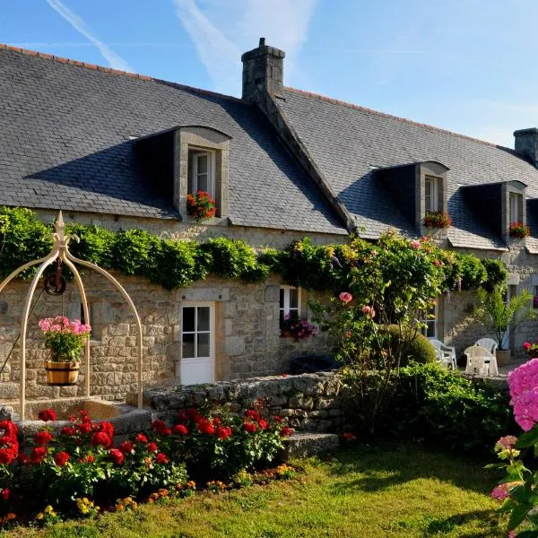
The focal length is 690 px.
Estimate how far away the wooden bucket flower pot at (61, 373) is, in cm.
762.1
